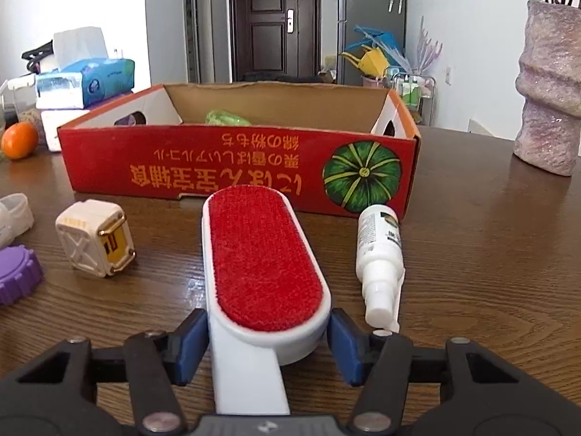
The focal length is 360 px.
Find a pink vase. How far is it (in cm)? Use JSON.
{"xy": [557, 92], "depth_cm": 32.9}
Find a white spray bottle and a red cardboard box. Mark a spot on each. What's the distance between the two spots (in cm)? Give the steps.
White spray bottle: pixel (381, 256), depth ≈ 19.5 cm
Red cardboard box: pixel (239, 169), depth ≈ 28.0 cm
Offset in the image plane ≈ 10.7 cm
Depth offset = 28.0 - 19.5 = 8.5 cm
Total distance = √(offset in the image plane² + depth offset²) = √(10.7² + 8.5²) = 13.7 cm
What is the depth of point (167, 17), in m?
2.628
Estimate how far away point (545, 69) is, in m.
0.330
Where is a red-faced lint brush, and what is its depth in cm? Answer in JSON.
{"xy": [263, 260], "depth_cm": 15.3}
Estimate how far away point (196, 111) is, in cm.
49.6
